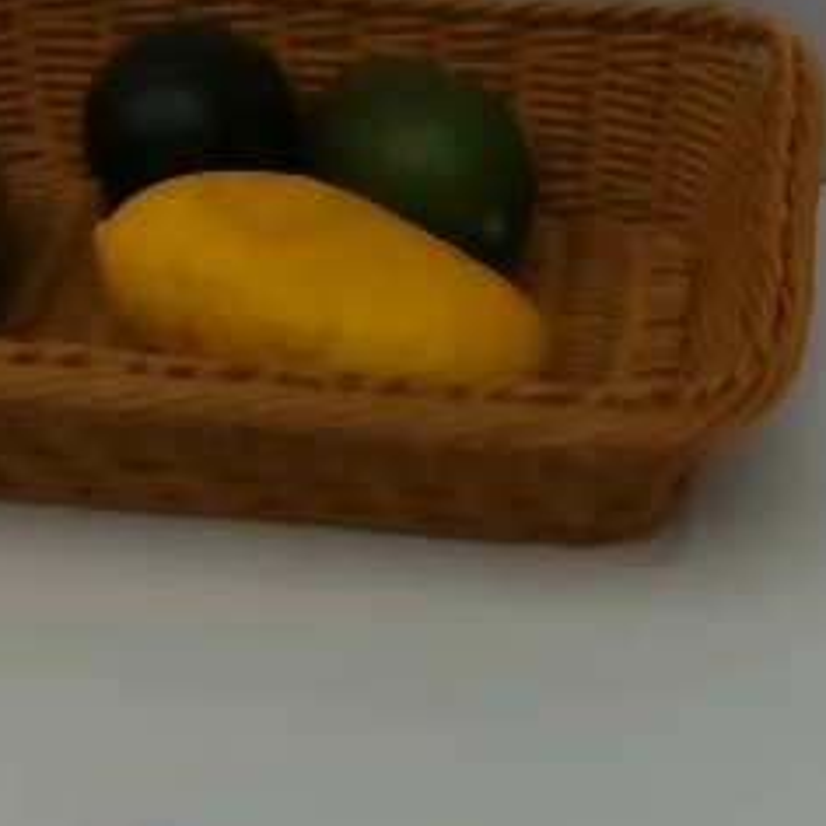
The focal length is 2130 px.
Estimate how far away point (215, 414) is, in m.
0.51
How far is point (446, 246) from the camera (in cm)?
56.0
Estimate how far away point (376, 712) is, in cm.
52.1
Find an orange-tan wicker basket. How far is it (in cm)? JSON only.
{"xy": [670, 120], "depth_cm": 64.7}
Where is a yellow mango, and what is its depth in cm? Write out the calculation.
Location: (243, 267)
Endpoints: (100, 252), (522, 294)
Apparent size = √((522 − 100)² + (294 − 252)²) = 424 px
Actual size ≈ 11.0 cm
Depth = focal length × actual size / apparent size = 2130 × 11.0 / 424 = 55.3 cm
